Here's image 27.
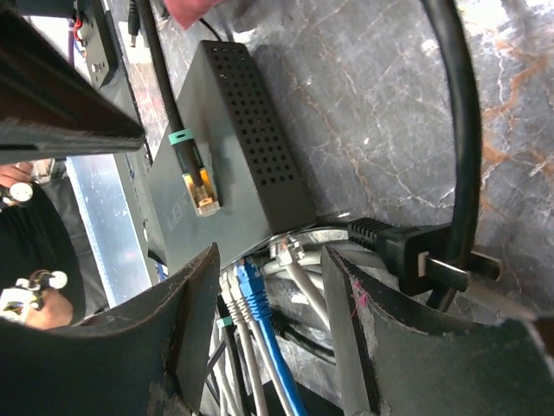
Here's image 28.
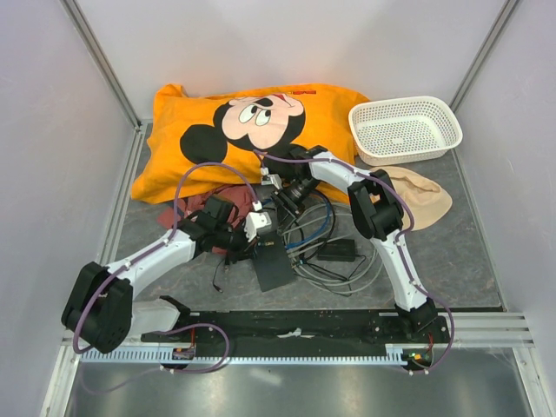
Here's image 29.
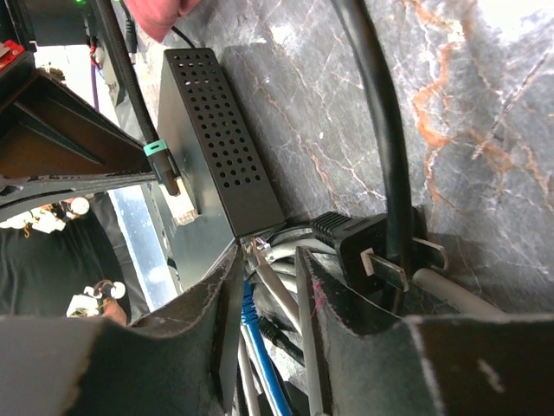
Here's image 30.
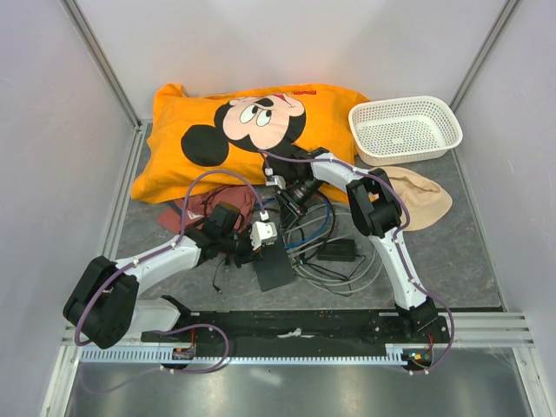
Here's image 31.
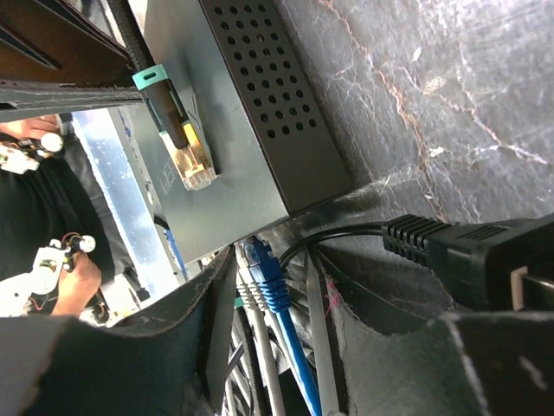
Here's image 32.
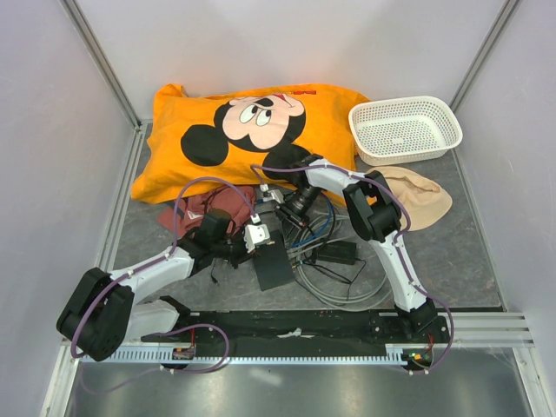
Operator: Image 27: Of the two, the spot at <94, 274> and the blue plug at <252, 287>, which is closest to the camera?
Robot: The blue plug at <252, 287> is closest.
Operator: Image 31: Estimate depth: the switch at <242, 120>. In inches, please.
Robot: Close to 3.9 inches.
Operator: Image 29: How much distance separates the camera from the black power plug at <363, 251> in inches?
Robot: Maybe 3.9 inches.
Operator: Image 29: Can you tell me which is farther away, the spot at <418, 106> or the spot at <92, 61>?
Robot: The spot at <92, 61>, by depth.
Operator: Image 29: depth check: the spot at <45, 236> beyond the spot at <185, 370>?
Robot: yes
